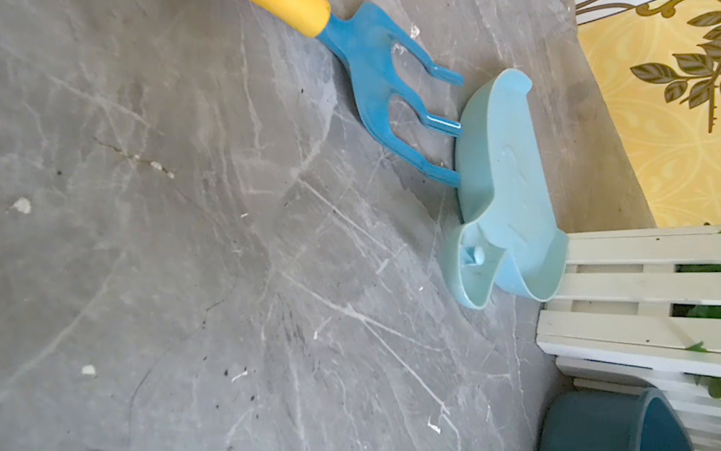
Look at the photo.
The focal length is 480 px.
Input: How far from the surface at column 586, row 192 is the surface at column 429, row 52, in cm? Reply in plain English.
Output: A string stretched from the surface at column 429, row 52 to the surface at column 586, row 192 would measure 25.1 cm.
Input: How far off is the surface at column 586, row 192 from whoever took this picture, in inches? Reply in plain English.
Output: From where the picture was taken, the surface at column 586, row 192 is about 18.3 in away.
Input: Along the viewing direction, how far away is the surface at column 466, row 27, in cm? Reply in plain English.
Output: Looking through the camera, the surface at column 466, row 27 is about 32.8 cm away.
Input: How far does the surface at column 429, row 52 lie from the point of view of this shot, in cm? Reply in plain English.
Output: From the lens, the surface at column 429, row 52 is about 29.3 cm away.
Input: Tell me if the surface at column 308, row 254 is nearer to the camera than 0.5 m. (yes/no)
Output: yes
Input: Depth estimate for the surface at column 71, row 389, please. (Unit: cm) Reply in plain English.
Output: The z-distance from the camera to the surface at column 71, row 389 is 14.1 cm.
